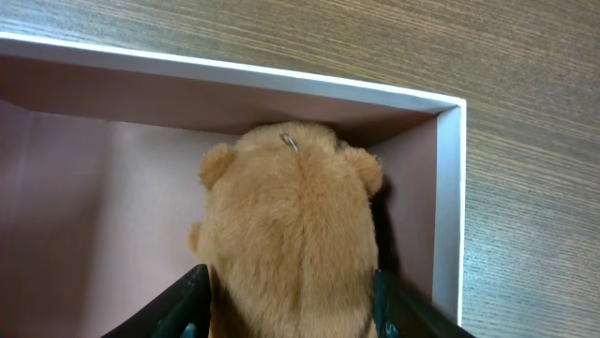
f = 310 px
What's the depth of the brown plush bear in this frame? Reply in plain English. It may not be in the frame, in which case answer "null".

The brown plush bear lies at roughly 9.1 centimetres from the camera.

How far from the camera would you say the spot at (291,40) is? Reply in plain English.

The scene depth at the spot at (291,40) is 18.6 centimetres.

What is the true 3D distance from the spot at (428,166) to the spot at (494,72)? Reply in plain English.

The 3D distance between the spot at (428,166) and the spot at (494,72) comes to 14.3 centimetres.

